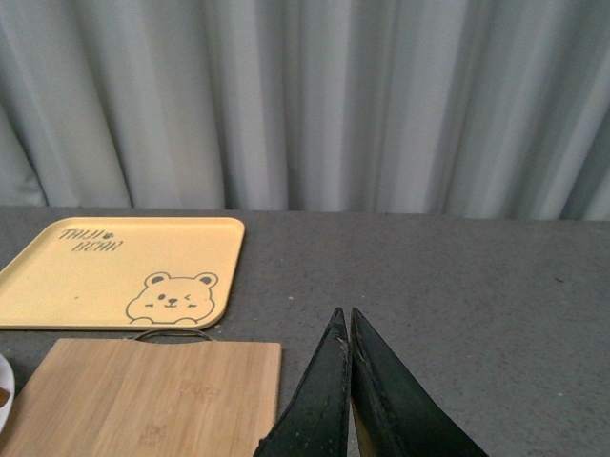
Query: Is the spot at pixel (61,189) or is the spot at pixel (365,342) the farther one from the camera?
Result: The spot at pixel (61,189).
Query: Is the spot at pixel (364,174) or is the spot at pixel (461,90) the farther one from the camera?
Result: The spot at pixel (364,174).
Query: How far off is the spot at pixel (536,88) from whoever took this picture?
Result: Somewhere near 53.4 centimetres.
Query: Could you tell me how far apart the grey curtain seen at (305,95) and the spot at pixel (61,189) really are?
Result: I get 44.7 centimetres.
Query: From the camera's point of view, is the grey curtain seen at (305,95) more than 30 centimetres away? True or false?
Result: True
